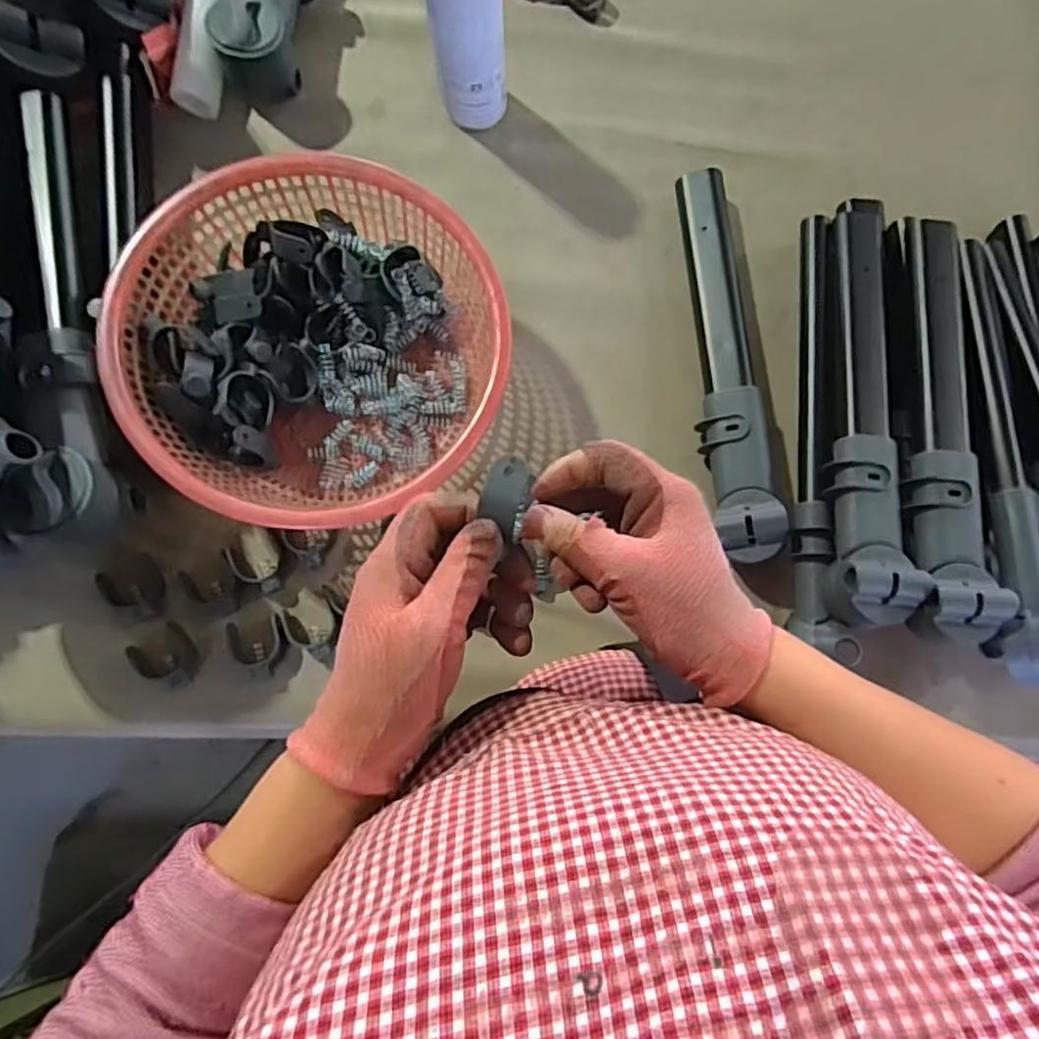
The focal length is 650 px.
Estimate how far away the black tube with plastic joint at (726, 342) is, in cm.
61.1
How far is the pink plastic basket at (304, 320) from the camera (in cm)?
55.5
